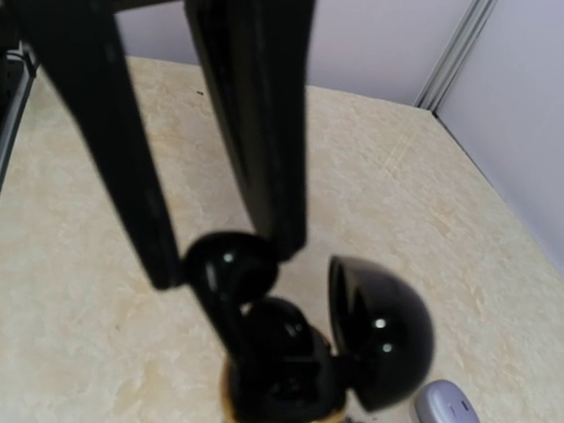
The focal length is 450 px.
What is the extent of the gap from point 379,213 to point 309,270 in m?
0.15

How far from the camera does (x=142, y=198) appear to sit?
0.07 metres

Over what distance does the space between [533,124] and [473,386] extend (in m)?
0.49

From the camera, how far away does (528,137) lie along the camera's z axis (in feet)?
2.29

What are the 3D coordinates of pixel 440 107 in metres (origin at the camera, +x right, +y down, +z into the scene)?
(0.342, -0.220, 0.904)

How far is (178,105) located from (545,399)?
1.828 ft

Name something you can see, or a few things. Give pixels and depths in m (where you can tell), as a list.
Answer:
- glossy black earbud [231, 263]: 0.080 m
- grey case [445, 405]: 0.334 m
- open lid [383, 335]

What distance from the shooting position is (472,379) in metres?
0.40

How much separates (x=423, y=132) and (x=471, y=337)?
43.8cm

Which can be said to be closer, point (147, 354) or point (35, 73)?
point (147, 354)

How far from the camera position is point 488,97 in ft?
2.56

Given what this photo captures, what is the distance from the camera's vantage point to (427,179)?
65.5 centimetres

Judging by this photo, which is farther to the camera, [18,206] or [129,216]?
[18,206]

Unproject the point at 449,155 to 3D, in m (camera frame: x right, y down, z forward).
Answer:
(0.298, -0.097, 0.746)

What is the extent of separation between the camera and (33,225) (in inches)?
14.30

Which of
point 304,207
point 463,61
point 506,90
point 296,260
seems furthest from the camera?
point 463,61

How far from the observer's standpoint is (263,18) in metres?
0.07

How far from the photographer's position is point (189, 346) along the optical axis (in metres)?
0.33
